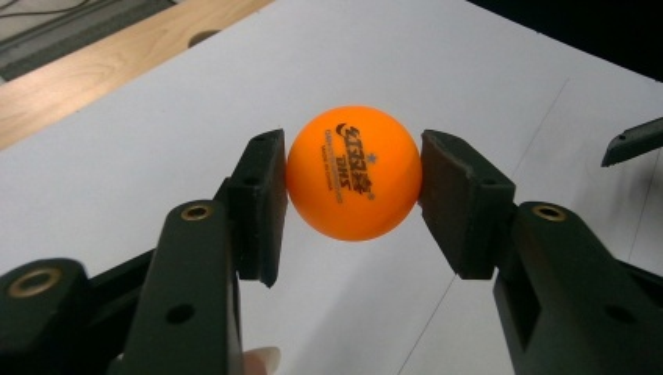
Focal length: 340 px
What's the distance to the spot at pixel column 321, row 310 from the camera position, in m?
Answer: 0.20 meters.
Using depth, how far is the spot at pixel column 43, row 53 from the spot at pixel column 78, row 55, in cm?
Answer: 135 centimeters.
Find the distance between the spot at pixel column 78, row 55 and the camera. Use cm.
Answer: 34 centimeters.
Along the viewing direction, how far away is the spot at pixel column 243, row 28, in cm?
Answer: 35 centimeters.
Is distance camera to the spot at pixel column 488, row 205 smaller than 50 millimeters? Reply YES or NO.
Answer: NO.
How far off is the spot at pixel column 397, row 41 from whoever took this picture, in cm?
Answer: 36 centimeters.
